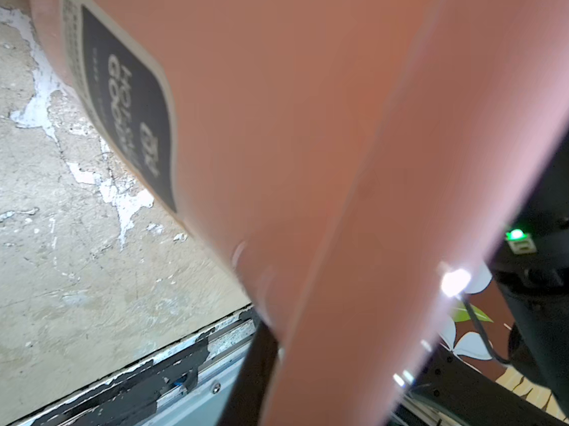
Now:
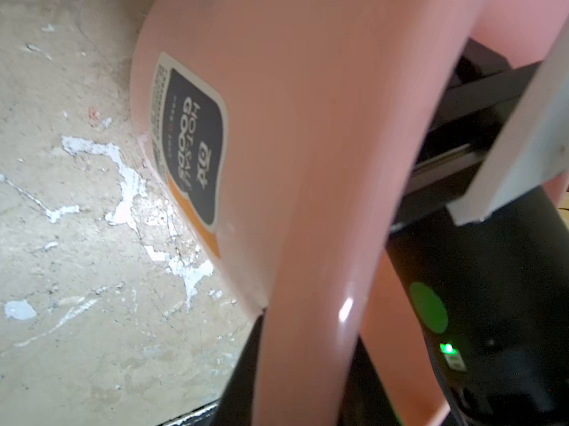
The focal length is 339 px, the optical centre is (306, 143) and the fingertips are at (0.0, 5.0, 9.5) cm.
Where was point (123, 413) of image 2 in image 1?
[36, 377]
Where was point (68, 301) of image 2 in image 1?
out of view
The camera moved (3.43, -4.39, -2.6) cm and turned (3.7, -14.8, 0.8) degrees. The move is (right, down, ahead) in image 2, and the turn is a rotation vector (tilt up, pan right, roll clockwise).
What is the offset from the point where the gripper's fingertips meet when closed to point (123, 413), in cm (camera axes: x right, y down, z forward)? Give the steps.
Match in image 1: (36, 377)
Lens distortion: small, but non-square pixels can throw off triangulation
Estimated depth: about 26.1 cm
Right of the camera: about -14.1 cm
Down from the camera: about 19.6 cm
Offset = (right, down, depth) - fingertips = (-14.1, 19.6, 26.1) - (0.0, 5.0, 9.5) = (-14.1, 14.6, 16.6) cm
Between the fingers? no
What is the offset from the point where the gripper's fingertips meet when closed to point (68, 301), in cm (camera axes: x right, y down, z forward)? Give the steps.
Match in image 1: out of view, so can't triangulate
Estimated depth: about 21.8 cm
Right of the camera: about -15.3 cm
Down from the camera: about 9.6 cm
Offset = (right, down, depth) - fingertips = (-15.3, 9.6, 21.8) - (0.0, 5.0, 9.5) = (-15.3, 4.6, 12.3) cm
Between the fingers? no
